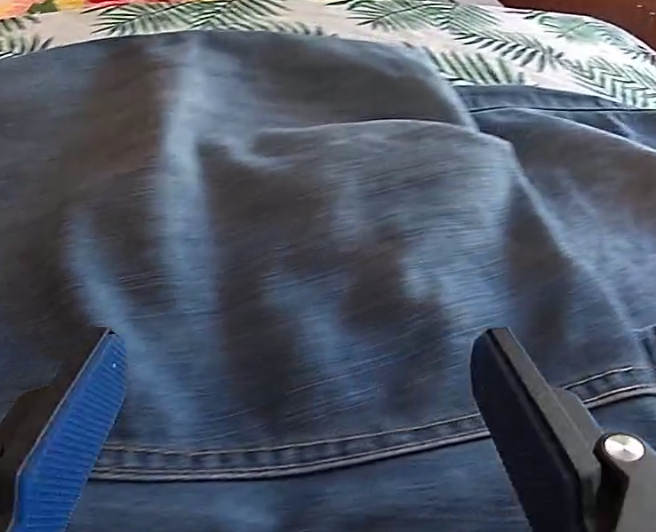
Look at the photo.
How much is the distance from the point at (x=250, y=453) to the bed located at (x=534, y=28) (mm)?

Roughly 448 millimeters in a straight line.

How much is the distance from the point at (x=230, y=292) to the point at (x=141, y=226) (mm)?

Roughly 40 millimeters in a straight line.

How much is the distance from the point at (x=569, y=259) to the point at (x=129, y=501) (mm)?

Roughly 170 millimeters in a straight line.

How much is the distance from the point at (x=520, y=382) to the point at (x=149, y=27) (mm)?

Roughly 350 millimeters in a straight line.

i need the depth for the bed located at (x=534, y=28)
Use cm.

Its depth is about 44.0 centimeters.

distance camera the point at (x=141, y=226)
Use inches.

I'd estimate 7.1 inches.

